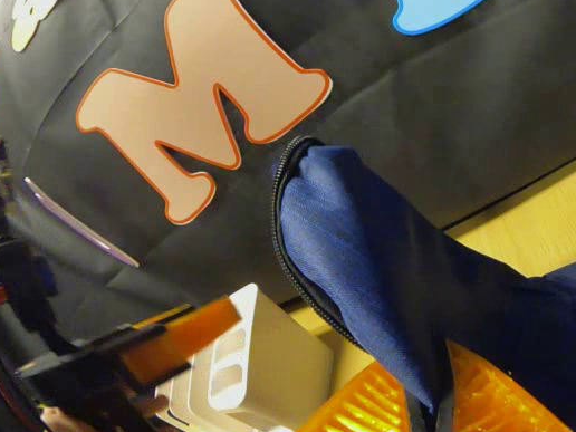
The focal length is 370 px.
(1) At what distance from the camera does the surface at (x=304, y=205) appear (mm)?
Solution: Around 123 millimetres
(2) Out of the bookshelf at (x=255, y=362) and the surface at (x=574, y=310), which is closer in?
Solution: The surface at (x=574, y=310)
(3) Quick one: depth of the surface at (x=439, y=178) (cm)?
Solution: Around 50.3 centimetres
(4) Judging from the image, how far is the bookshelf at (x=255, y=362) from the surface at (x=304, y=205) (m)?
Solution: Around 0.370 metres
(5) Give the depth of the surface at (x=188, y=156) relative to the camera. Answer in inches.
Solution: Around 22.0 inches
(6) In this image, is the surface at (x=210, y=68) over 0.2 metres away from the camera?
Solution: Yes
